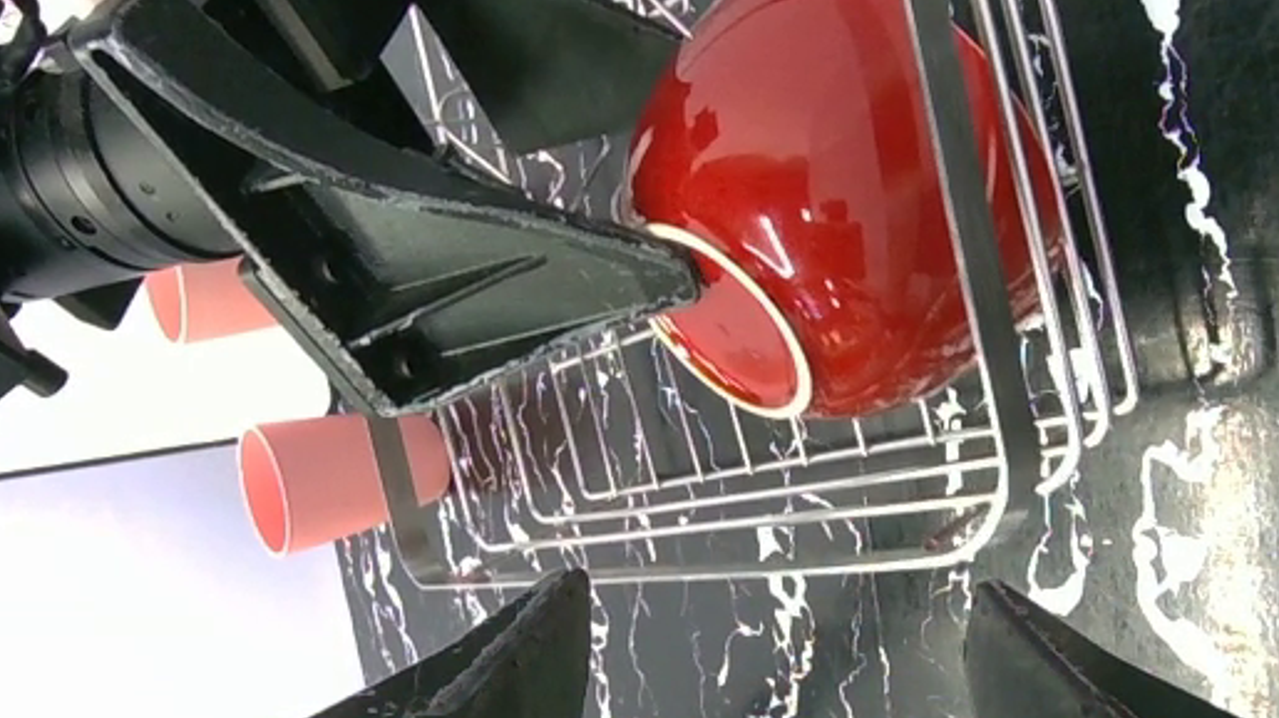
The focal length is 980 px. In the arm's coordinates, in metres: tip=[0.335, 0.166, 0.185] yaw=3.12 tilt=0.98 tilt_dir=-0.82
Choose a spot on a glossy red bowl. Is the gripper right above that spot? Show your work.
Glossy red bowl: pixel (783, 157)
Spot straight below the gripper: (1228, 434)
Offset right in the image ≈ -0.052 m
Offset up in the image ≈ 0.070 m
Image right, in the arm's axes = (cos(yaw), sin(yaw)) = (cos(3.12), sin(3.12)) = (-1.000, 0.022)
Image up, in the arm's axes = (-sin(yaw), cos(yaw)) = (-0.022, -1.000)
Move = offset right · image right + offset up · image up = -0.052 · (-1.000, 0.022) + 0.070 · (-0.022, -1.000) = (0.050, -0.071) m
New position = tip + move = (0.335, 0.166) + (0.050, -0.071) = (0.385, 0.095) m
Length of the move = √(0.050² + (-0.071)²) = 0.087 m
Lined up (within 0.02 m)? 0.087 ≥ 0.02, so no
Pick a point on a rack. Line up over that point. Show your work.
Rack: pixel (602, 458)
Spot straight below the gripper: (1228, 434)
Offset right in the image ≈ -0.302 m
Offset up in the image ≈ -0.054 m
Image right, in the arm's axes = (cos(yaw), sin(yaw)) = (cos(3.12), sin(3.12)) = (-1.000, 0.022)
Image up, in the arm's axes = (-sin(yaw), cos(yaw)) = (-0.022, -1.000)
Move = offset right · image right + offset up · image up = -0.302 · (-1.000, 0.022) + (-0.054) · (-0.022, -1.000) = (0.303, 0.047) m
New position = tip + move = (0.335, 0.166) + (0.303, 0.047) = (0.638, 0.213) m
Length of the move = √(0.303² + 0.047²) = 0.307 m
Lined up already (within 0.02 m)? 0.307 ≥ 0.02, so no
